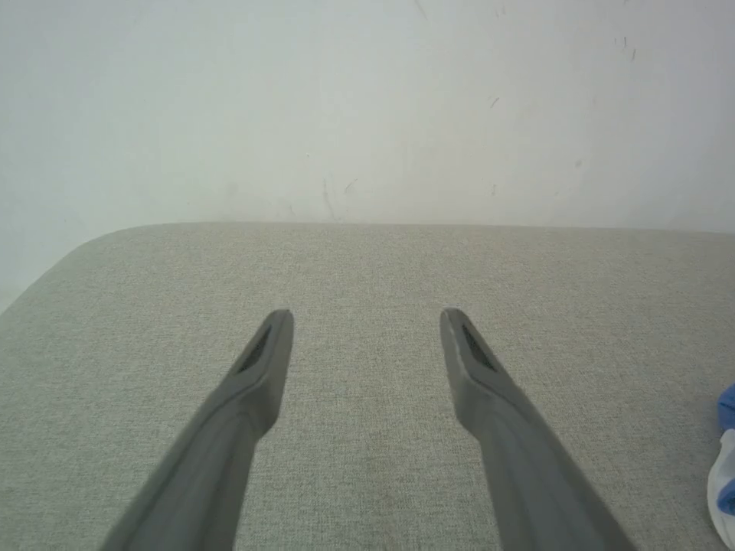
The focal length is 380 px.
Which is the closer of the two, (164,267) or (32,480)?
(32,480)

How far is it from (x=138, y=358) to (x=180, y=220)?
1.374 feet

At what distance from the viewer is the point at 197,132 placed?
546 millimetres

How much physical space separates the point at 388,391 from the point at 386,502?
6.4 centimetres

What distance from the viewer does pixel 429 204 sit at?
620 millimetres

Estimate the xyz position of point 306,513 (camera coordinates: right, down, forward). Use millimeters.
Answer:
(-30, 117, 189)

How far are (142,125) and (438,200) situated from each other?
45.3cm

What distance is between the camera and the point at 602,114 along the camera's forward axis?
0.53 m

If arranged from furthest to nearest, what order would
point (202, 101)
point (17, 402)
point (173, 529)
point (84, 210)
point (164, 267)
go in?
point (84, 210) → point (202, 101) → point (164, 267) → point (17, 402) → point (173, 529)

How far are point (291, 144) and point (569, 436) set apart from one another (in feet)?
1.65

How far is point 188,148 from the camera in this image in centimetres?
56.0

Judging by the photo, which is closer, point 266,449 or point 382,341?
point 266,449

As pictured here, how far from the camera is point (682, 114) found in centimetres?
53.2

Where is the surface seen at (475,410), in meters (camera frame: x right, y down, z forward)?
(0.022, 0.028, 0.079)

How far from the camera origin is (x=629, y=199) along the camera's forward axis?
0.62 m

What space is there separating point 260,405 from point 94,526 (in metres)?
0.18

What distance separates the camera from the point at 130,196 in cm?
60.6

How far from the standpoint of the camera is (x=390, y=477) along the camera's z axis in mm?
201

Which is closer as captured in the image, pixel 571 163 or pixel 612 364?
pixel 612 364

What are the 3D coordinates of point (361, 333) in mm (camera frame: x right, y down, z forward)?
(-4, 43, 284)

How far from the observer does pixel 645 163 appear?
57.9 cm

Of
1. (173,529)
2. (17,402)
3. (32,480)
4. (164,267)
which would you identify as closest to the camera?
(173,529)

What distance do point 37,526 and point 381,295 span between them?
9.78 inches
